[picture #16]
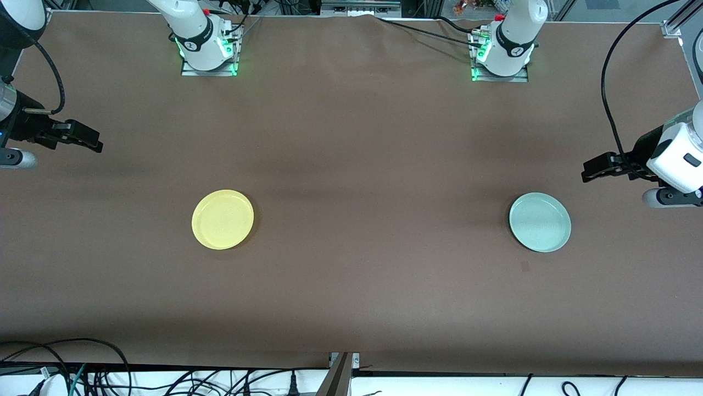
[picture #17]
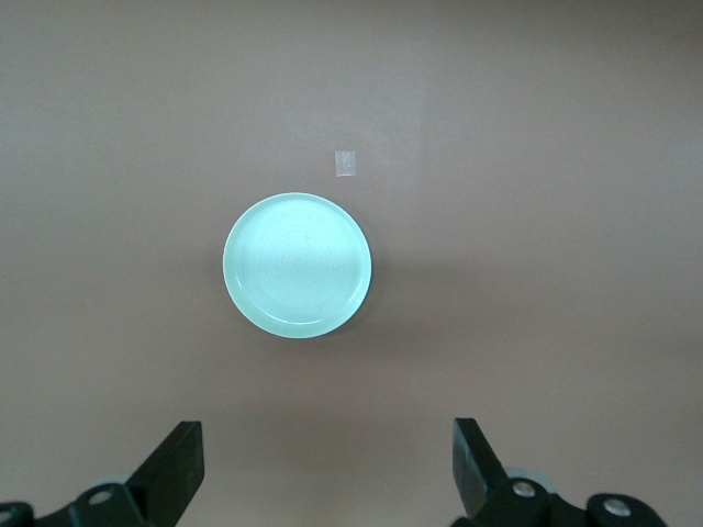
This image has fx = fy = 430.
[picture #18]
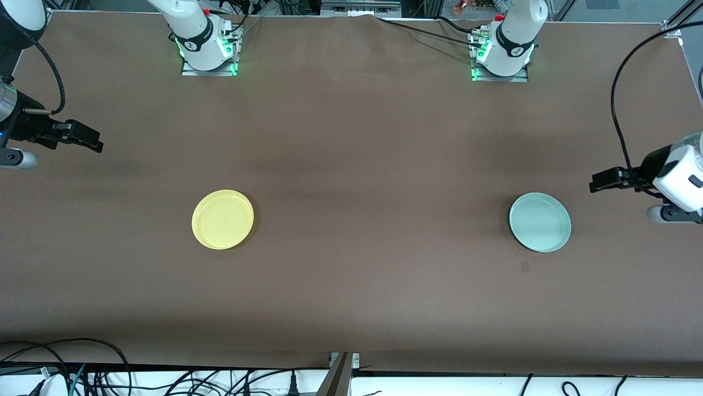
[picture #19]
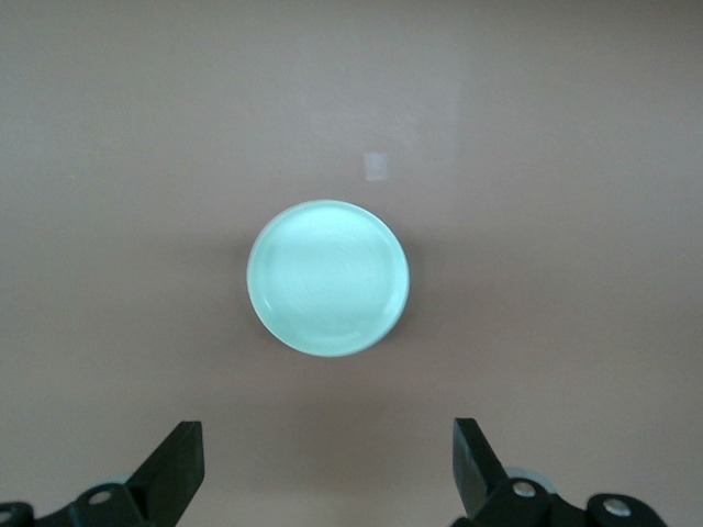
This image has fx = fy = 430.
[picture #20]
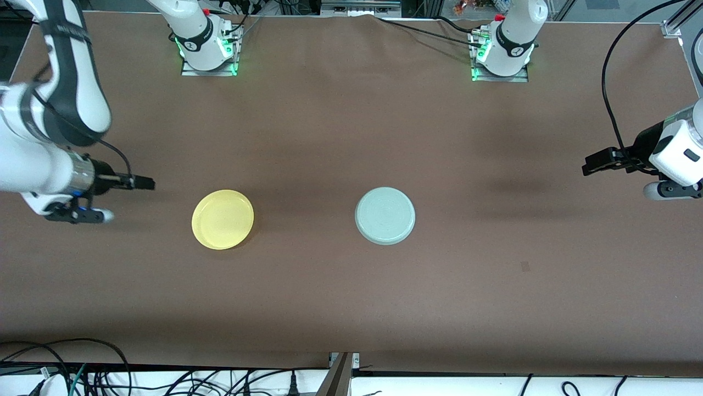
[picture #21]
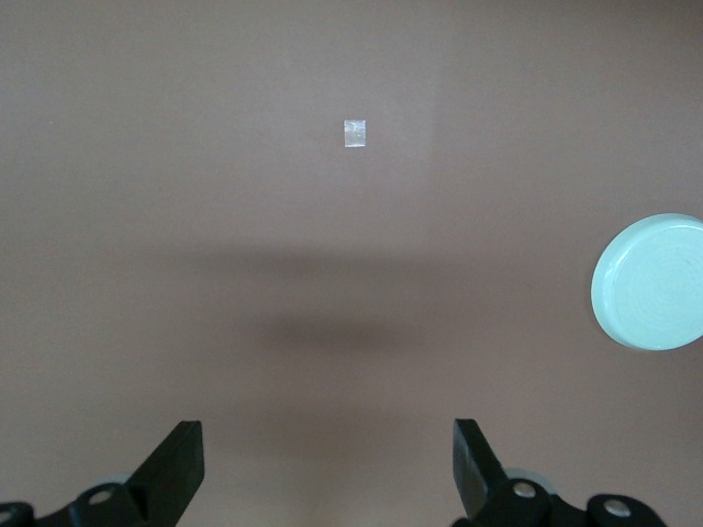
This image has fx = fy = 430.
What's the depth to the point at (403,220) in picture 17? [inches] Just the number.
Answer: 21.0
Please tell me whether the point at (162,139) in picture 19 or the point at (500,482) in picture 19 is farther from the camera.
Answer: point at (162,139) in picture 19
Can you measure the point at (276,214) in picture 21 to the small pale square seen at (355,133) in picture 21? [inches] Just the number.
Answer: 5.2
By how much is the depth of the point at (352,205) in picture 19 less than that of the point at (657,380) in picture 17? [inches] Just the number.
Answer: 3.5
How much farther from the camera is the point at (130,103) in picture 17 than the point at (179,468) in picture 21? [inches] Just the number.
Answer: 14.7
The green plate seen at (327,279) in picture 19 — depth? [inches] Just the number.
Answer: 19.9
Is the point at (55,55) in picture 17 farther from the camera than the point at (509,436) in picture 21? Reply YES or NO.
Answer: NO
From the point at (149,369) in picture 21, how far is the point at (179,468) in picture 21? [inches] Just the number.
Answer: 18.3
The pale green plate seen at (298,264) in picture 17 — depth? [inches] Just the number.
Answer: 21.3
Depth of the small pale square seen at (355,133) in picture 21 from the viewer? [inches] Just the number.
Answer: 19.1
